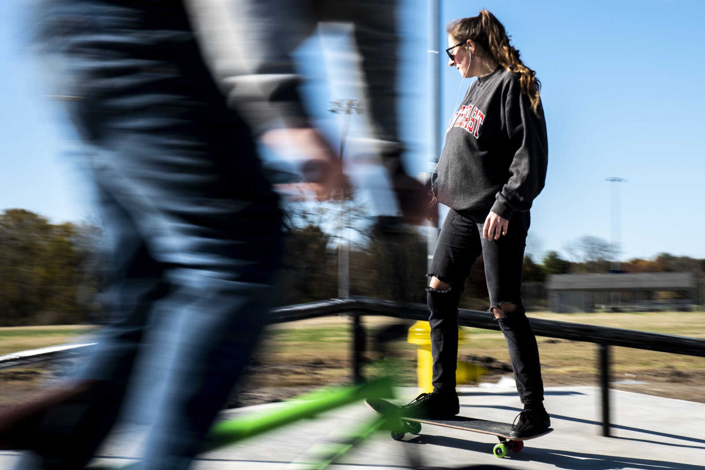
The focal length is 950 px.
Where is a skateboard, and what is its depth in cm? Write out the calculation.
Position in the image: (453, 423)
Edges: (364, 402), (552, 430)
Apparent span = √((552 - 364)² + (430 - 402)²) = 190 px
Real span ≈ 74.4 cm
Distance from the camera = focal length × real span / apparent span = 950 × 74.4 / 190 = 372.0 cm
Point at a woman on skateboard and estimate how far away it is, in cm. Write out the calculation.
Position in the image: (487, 210)
Edges: (491, 13), (512, 436)
Apparent span = √((512 - 491)² + (436 - 13)²) = 424 px
Real span ≈ 167.0 cm
Distance from the camera = focal length × real span / apparent span = 950 × 167.0 / 424 = 374.2 cm
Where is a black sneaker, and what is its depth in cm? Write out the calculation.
Position in the image: (432, 406)
Edges: (400, 409), (459, 404)
Apparent span = √((459 - 400)² + (409 - 404)²) = 59 px
Real span ≈ 24.2 cm
Distance from the camera = focal length × real span / apparent span = 950 × 24.2 / 59 = 389.7 cm
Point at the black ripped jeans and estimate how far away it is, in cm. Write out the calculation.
Position in the image: (499, 289)
Edges: (469, 212), (522, 402)
Apparent span = √((522 - 469)² + (402 - 212)²) = 197 px
Real span ≈ 78.5 cm
Distance from the camera = focal length × real span / apparent span = 950 × 78.5 / 197 = 378.6 cm
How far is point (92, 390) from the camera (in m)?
2.379
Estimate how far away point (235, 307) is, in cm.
227.8
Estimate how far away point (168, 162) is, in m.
2.262
